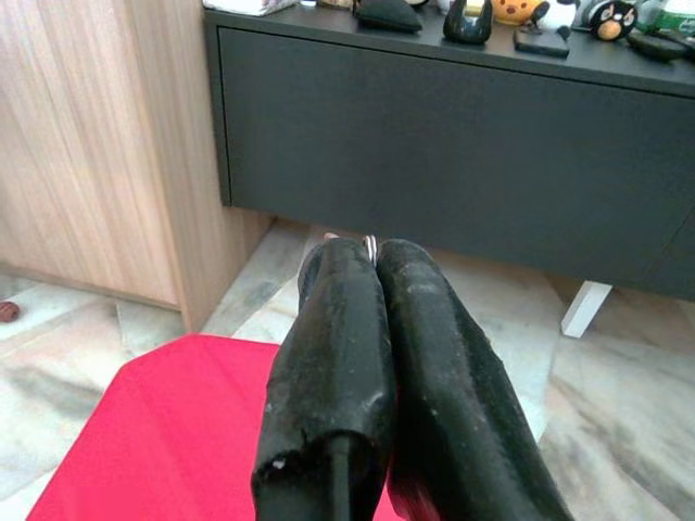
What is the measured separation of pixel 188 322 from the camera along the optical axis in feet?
2.715

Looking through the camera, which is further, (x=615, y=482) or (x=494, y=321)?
(x=494, y=321)

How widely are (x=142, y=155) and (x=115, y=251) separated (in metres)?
0.220

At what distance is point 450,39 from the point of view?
0.658 metres

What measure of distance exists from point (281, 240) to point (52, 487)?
3.013 feet

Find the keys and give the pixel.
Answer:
(368, 245)

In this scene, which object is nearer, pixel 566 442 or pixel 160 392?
pixel 160 392

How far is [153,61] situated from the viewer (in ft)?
1.874

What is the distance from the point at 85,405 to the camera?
735mm

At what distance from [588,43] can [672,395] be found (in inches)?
27.01

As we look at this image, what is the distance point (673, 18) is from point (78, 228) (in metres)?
1.157

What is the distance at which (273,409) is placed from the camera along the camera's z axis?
0.060 m

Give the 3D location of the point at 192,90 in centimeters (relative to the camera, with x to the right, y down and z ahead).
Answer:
(-23.9, -25.8, 67.0)

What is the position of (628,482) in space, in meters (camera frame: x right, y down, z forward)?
(0.463, 0.371, 0.719)

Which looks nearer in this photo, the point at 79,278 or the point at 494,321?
the point at 79,278

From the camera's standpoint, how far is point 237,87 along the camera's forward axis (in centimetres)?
70.6

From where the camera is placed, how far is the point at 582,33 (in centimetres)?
83.1

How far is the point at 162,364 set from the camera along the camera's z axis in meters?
0.295
